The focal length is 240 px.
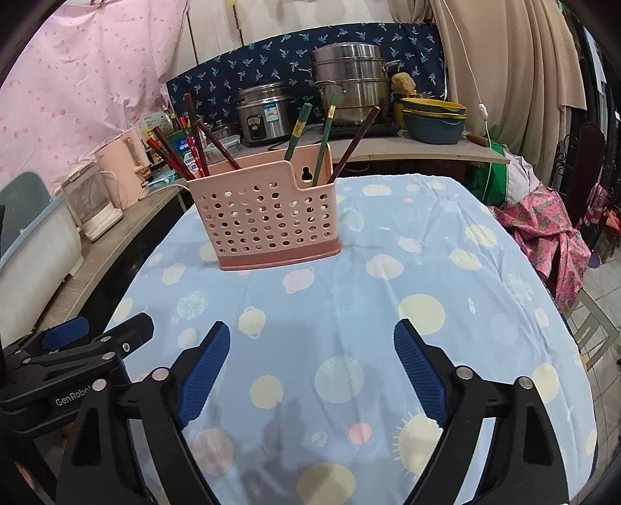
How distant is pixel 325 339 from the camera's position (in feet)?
0.79

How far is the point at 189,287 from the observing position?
329 millimetres

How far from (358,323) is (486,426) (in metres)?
0.18

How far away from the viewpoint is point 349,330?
0.801ft

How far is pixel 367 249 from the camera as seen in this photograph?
1.104ft

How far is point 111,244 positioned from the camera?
42.8 cm

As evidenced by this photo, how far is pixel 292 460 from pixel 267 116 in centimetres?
99.6

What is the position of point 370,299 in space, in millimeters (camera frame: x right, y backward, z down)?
(67, -268, 44)

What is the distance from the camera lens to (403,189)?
0.48m

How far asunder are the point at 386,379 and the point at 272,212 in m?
0.23

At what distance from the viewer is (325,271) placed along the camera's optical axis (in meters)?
0.32

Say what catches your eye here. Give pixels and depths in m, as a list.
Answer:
- holder (268, 220): 0.299 m
- steel pot (349, 86): 0.646 m

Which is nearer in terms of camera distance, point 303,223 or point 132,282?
point 303,223

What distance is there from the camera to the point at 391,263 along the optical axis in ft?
1.00

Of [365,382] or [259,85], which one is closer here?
[365,382]

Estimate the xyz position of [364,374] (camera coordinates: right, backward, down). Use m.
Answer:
(0.049, -0.205, 0.106)

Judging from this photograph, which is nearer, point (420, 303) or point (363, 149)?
point (420, 303)

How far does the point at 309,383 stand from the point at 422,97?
1.05 meters
